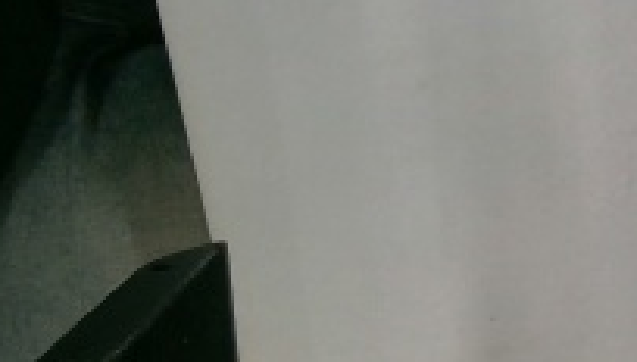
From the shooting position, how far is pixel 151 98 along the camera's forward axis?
357 millimetres

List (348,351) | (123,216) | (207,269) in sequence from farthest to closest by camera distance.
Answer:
(123,216), (348,351), (207,269)

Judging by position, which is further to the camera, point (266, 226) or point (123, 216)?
point (123, 216)

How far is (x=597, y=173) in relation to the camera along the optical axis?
19.8 cm

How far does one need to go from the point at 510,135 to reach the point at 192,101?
0.330 ft

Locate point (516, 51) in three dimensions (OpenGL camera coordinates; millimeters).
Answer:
(60, 39, -202)

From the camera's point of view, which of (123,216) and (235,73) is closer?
(235,73)

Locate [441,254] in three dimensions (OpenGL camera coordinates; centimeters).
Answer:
(3.9, -2.3, -21.0)

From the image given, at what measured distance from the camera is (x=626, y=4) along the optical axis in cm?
19.4

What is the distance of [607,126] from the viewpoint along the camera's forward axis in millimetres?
196

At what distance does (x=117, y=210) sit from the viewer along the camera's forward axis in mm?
337

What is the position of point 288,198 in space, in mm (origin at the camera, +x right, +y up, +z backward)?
(-9, -6, -221)

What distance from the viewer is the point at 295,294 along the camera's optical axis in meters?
0.222

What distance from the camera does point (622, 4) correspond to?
0.636ft

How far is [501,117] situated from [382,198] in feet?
0.146

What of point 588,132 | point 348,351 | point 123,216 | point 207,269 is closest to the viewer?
point 207,269

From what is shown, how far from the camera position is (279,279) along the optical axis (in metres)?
0.223

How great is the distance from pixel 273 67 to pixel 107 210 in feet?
0.503

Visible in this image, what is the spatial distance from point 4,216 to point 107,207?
4.7 centimetres

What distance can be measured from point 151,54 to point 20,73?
7.3 centimetres

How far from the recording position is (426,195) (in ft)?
0.691

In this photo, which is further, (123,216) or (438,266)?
(123,216)

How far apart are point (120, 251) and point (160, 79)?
92mm
